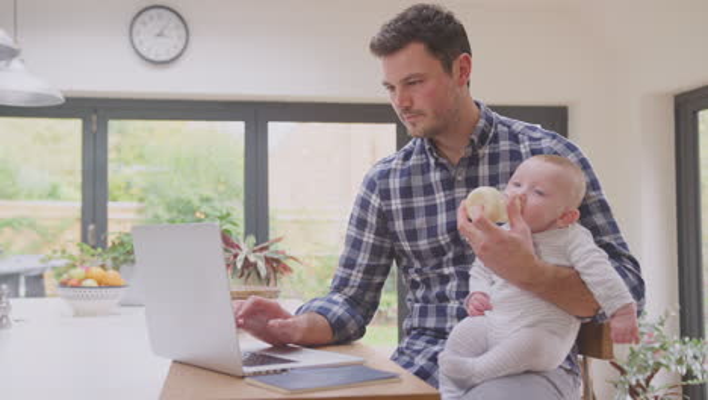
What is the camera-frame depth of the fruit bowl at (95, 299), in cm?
289.1
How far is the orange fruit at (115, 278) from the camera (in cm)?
300.4
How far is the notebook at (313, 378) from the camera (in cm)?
109.0
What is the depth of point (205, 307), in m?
1.219
